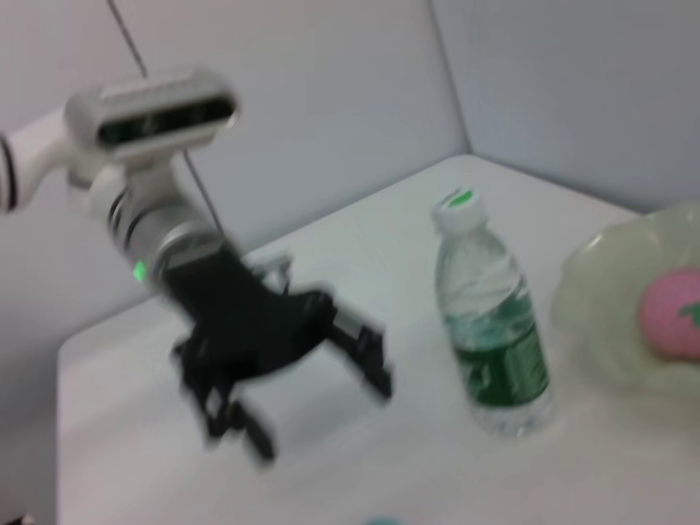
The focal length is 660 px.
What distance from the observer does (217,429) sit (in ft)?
1.322

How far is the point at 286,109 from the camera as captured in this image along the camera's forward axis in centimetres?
83.5

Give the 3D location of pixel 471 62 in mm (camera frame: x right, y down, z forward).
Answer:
(141, -248, 821)

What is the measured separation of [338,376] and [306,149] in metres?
0.378

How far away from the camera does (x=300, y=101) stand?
83.7 centimetres

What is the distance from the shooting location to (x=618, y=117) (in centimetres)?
64.0

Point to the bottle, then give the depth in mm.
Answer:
[491, 328], 419 mm

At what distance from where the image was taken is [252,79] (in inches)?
31.77

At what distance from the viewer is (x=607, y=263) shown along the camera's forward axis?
1.747ft

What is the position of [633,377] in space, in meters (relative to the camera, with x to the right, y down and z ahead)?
(0.173, 0.071, 0.419)

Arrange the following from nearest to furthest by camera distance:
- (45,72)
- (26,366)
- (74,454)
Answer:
1. (74,454)
2. (45,72)
3. (26,366)

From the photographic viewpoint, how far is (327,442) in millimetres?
516

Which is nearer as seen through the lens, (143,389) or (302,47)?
(143,389)

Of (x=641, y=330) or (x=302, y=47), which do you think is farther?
(x=302, y=47)

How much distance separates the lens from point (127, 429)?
0.615 metres

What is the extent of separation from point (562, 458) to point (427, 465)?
91mm

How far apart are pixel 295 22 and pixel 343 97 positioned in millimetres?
110

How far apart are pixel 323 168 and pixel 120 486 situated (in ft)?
1.576
